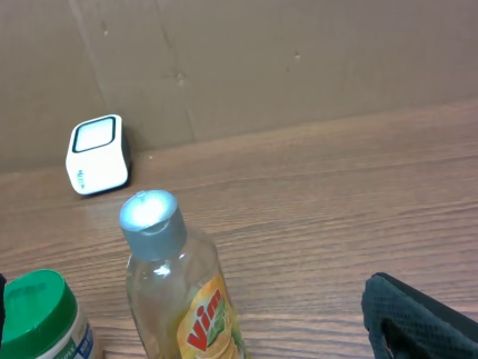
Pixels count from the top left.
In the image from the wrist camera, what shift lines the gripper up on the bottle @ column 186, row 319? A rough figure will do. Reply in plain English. About 0 cm to the left and 8 cm down.
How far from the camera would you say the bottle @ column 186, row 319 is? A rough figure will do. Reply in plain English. It's 19 cm away.
